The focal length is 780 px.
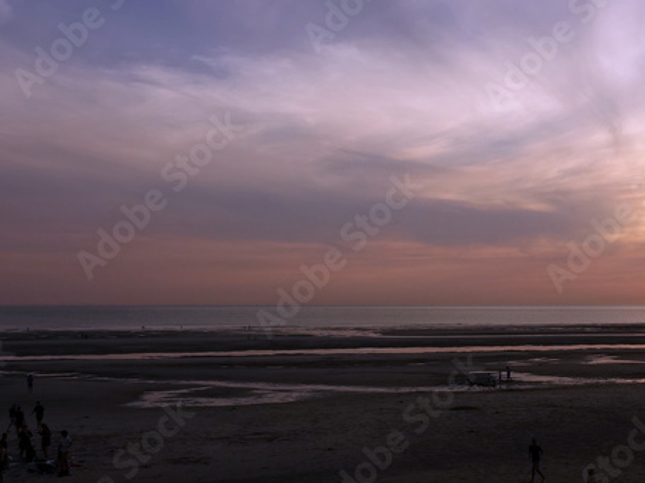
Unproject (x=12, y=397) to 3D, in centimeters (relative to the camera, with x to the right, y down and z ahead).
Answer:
(-1871, 960, 5396)

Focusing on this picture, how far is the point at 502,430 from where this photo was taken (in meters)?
36.1

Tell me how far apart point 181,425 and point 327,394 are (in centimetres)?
1272

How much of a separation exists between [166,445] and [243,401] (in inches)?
524

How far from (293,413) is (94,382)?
25.3m

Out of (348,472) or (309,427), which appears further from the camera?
(309,427)

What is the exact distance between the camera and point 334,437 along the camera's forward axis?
3604cm

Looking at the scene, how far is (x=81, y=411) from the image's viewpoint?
4711 centimetres

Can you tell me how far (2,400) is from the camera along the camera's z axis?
173 ft

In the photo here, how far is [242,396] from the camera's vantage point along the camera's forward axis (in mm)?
51773

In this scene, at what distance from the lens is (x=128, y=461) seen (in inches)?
1296

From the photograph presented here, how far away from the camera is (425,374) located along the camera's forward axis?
205 feet

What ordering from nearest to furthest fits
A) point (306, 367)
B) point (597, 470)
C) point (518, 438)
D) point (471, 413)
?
point (597, 470) → point (518, 438) → point (471, 413) → point (306, 367)

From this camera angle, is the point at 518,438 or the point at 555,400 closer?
the point at 518,438

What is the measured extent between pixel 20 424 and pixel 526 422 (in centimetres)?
2213

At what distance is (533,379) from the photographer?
58.0 meters

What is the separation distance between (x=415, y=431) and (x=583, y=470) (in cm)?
1038

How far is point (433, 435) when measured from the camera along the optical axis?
117 feet

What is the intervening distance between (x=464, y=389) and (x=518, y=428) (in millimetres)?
16216

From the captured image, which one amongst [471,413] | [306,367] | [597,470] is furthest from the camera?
[306,367]

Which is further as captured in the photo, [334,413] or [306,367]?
[306,367]

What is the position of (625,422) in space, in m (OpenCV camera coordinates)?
(14.57, 8.88, 36.49)

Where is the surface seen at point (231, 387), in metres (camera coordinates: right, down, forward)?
(-5.92, 10.06, 56.98)
